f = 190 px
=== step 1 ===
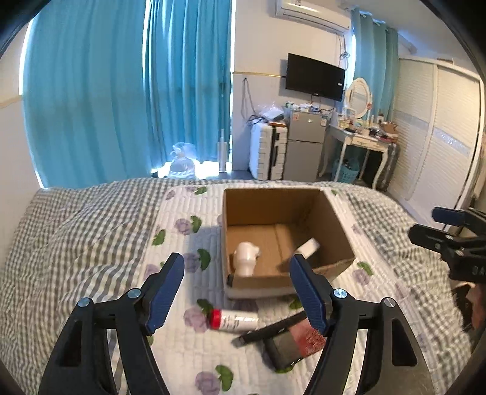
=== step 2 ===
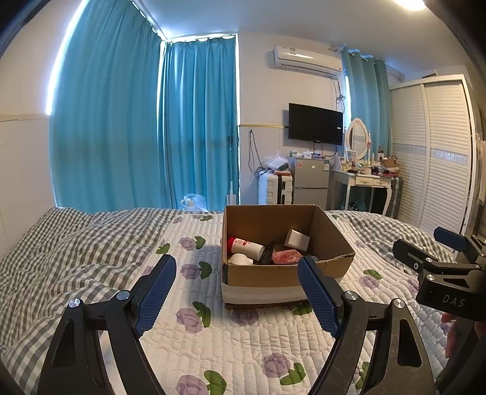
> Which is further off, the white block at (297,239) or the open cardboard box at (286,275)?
The white block.
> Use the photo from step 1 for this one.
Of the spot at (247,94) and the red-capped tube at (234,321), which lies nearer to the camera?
Closer: the red-capped tube at (234,321)
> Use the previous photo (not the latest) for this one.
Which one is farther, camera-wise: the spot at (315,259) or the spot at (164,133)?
That would be the spot at (164,133).
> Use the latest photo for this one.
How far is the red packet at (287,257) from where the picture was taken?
I'd say 1.2 feet.
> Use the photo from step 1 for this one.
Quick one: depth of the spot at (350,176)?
Estimated at 6.0 feet.
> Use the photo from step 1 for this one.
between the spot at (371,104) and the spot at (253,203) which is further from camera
The spot at (371,104) is further.
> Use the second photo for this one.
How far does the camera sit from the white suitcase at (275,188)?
It's 5.8 feet away.
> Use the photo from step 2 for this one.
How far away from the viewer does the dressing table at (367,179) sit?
I'd say 5.5 feet.
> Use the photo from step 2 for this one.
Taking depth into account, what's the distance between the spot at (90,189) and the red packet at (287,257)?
3.9 feet or so.
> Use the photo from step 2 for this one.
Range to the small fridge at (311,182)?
I'd estimate 5.9 feet.
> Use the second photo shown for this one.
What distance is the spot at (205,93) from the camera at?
Around 6.3 feet.
